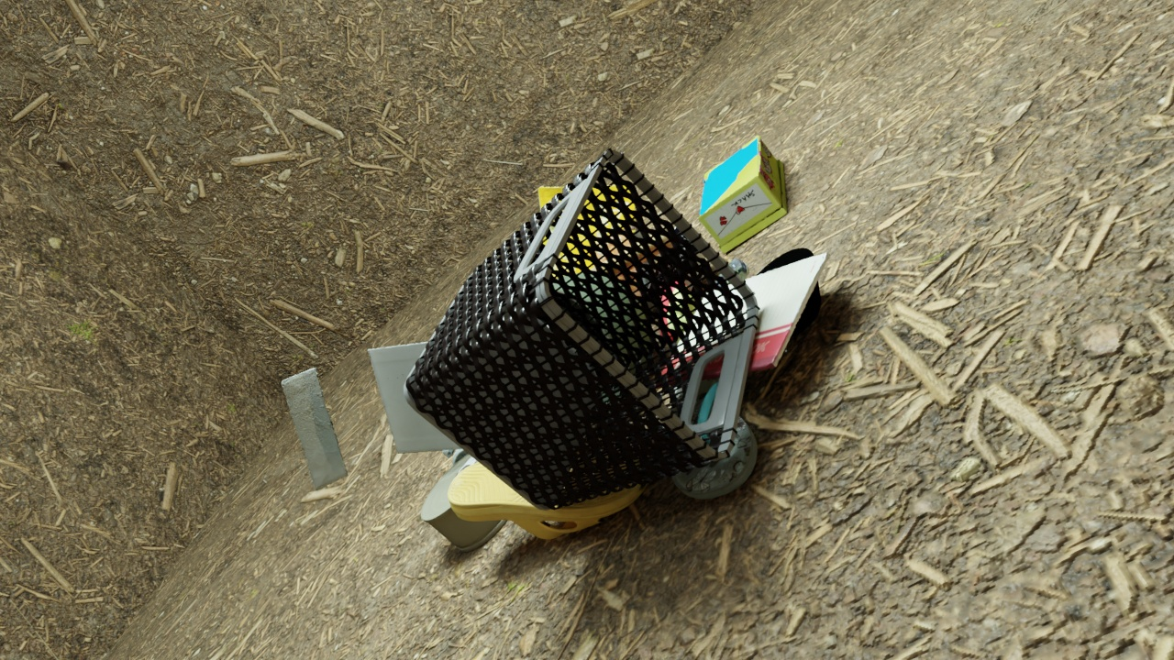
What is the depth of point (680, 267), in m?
1.24
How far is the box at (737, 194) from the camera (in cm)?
135.9
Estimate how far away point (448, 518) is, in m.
1.15
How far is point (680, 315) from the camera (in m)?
1.15
